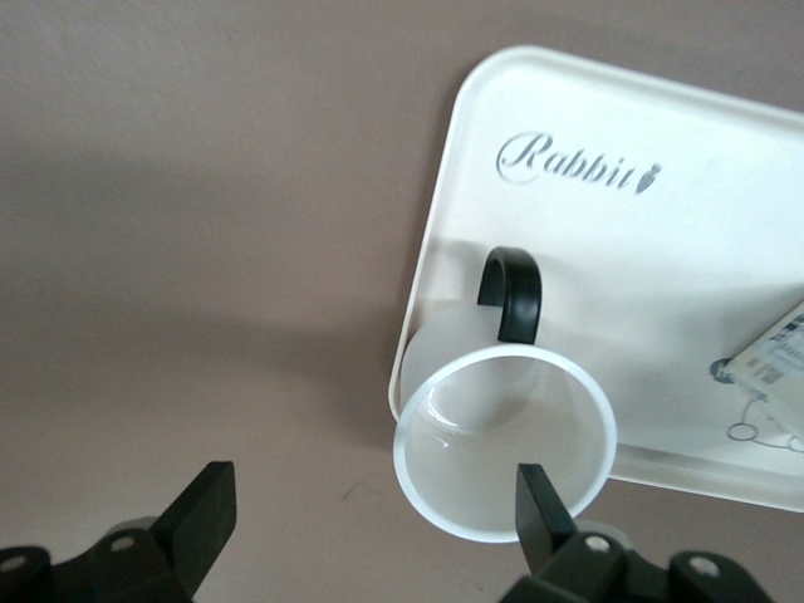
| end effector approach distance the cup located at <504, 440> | 4.7 inches. |
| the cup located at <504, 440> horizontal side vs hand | Right. |
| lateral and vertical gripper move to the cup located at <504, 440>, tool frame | Right: 2.7 inches; down: 1.0 inches. |
